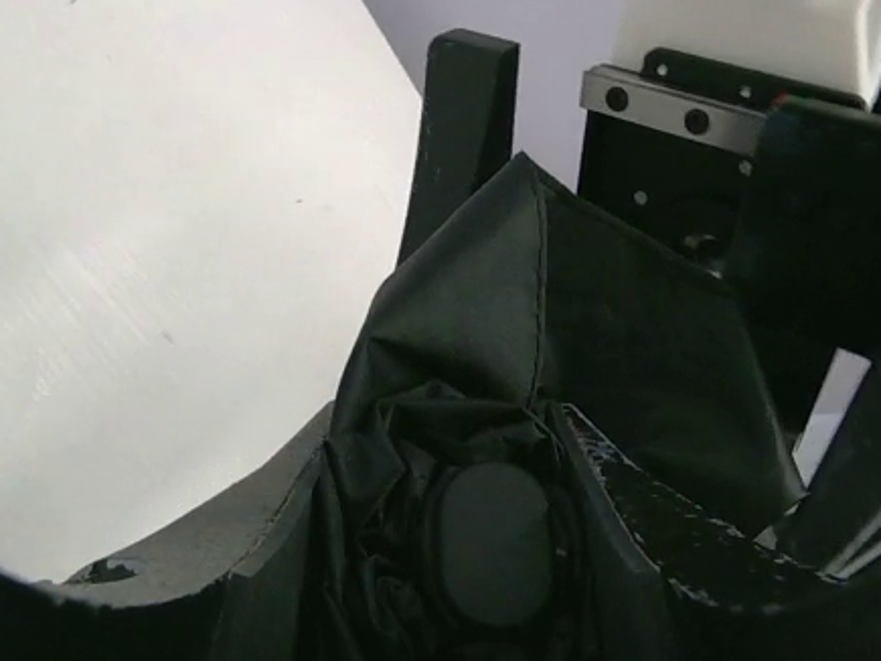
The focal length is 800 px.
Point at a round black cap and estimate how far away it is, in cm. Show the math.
Position in the image: (489, 538)
Opposite edges: (490, 463), (500, 627)
Span in pixels = √((500 − 490)² + (627 − 463)²) = 164 px
Real span ≈ 2.2 cm
Distance from the camera = focal length × real span / span in pixels = 800 × 2.2 / 164 = 10.7 cm
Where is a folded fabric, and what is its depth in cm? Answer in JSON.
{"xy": [580, 317], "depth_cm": 14.1}
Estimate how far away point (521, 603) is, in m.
0.10
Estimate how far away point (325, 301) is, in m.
0.52
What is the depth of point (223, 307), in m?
0.45
